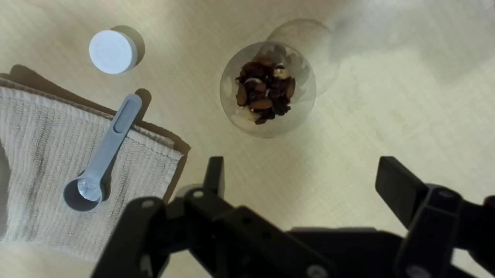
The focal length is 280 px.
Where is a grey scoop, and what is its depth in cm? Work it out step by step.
Position in the image: (110, 144)
Edges: (74, 209), (136, 118)
Size in the image = sqrt((136 - 74)^2 + (209 - 118)^2) = 110 px
True size ≈ 13.0 cm
Depth = focal length * true size / size in the image = 280 * 13.0 / 110 = 33.1 cm
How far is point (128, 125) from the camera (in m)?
0.312
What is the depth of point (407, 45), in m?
0.326
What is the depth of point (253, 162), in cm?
35.2
